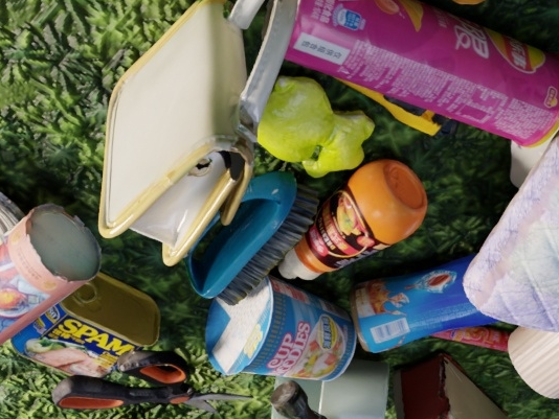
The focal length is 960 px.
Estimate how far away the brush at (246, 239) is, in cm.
78.1
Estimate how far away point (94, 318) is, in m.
0.817
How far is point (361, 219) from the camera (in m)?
0.757
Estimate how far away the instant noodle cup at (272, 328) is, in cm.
85.4
